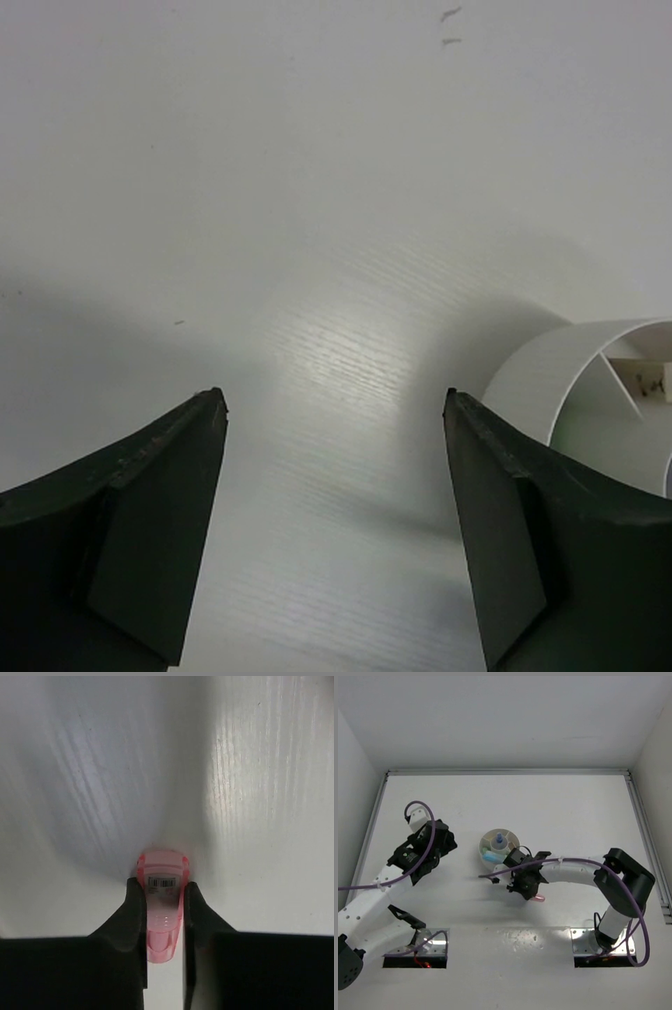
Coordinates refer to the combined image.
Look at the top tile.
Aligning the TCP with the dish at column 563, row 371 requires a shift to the right.
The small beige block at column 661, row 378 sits 20 centimeters from the gripper's fingertips.
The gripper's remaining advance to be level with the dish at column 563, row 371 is 7 centimeters.
